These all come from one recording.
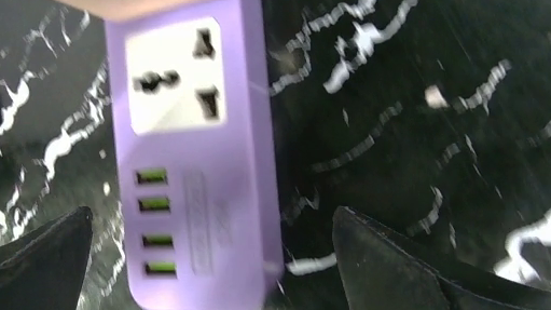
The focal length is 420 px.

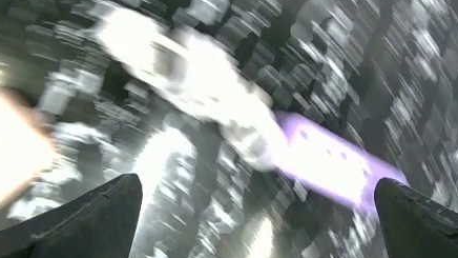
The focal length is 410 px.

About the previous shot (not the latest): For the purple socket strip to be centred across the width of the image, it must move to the right.
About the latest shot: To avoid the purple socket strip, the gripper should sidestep left.
